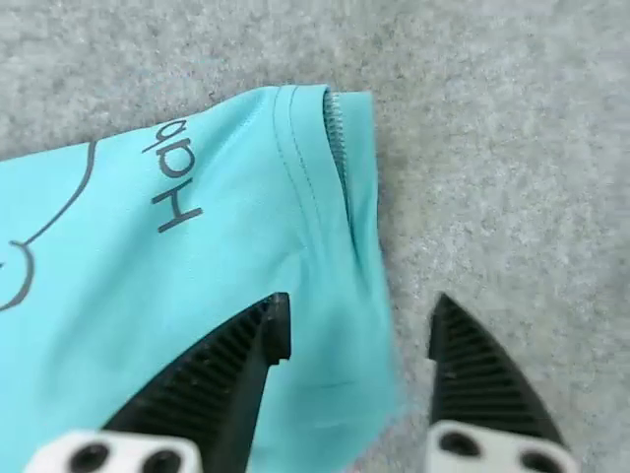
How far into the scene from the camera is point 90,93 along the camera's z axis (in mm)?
188

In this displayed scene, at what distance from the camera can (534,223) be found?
25.1cm

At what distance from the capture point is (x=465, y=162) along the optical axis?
9.38 inches

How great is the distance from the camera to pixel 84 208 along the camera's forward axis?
183mm

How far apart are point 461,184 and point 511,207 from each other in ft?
0.111

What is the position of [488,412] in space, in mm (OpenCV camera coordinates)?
(35, 34, 84)

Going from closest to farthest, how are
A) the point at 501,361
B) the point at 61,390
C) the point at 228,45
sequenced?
the point at 501,361 → the point at 61,390 → the point at 228,45

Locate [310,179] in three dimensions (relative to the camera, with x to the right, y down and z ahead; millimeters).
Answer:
(3, -23, 196)

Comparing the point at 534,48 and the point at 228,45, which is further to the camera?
the point at 534,48

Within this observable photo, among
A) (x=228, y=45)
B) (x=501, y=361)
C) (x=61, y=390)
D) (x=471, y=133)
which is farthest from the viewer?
(x=471, y=133)

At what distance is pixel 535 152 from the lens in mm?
251

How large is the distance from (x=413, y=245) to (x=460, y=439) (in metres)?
0.161

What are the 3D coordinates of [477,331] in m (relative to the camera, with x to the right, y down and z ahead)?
(0.043, 0.024, 0.111)

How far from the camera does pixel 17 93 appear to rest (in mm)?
181

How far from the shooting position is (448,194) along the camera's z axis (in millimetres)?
236

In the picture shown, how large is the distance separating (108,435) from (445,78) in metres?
0.223

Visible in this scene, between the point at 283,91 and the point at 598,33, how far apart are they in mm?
203

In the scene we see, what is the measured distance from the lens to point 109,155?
0.614 feet

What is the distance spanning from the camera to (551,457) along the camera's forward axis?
0.071 m

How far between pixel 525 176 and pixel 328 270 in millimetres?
131

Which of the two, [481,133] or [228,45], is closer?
[228,45]

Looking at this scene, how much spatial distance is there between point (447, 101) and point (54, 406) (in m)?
0.226

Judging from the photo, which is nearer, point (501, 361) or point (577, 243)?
point (501, 361)
